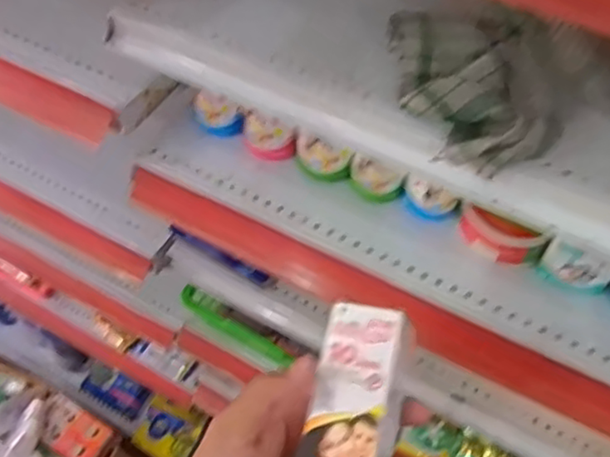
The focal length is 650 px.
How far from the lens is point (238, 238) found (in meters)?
0.619

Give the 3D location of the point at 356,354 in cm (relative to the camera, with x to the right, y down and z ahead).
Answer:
(2.7, 6.5, 34.4)

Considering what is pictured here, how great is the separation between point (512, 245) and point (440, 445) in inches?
14.20

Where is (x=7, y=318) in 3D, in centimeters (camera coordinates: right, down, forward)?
(-70.7, 21.2, 155.3)

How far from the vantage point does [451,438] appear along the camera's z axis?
80.1cm

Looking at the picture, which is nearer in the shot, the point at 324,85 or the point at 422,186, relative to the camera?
the point at 324,85

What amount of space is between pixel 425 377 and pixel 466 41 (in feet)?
1.234

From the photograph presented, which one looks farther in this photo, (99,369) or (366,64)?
(99,369)

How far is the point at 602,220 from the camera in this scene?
1.319 feet

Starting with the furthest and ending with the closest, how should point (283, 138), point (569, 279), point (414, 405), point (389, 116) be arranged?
1. point (283, 138)
2. point (569, 279)
3. point (389, 116)
4. point (414, 405)

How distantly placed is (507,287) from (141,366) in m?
0.819

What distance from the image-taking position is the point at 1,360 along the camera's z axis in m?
1.463

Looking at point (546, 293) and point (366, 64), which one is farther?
point (546, 293)

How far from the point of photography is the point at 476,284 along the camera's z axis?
534 mm

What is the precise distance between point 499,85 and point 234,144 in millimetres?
273

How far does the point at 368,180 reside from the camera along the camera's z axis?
552mm

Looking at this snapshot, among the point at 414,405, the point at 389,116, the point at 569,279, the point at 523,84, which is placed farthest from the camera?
the point at 569,279

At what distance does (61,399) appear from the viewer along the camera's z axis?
132.0 cm

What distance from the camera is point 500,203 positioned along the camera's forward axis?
0.417m

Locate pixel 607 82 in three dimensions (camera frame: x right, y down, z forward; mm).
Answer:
(197, -95, 418)

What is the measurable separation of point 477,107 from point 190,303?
1.773 feet

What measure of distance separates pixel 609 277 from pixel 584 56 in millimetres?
182

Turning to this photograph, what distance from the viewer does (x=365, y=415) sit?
12.95 inches
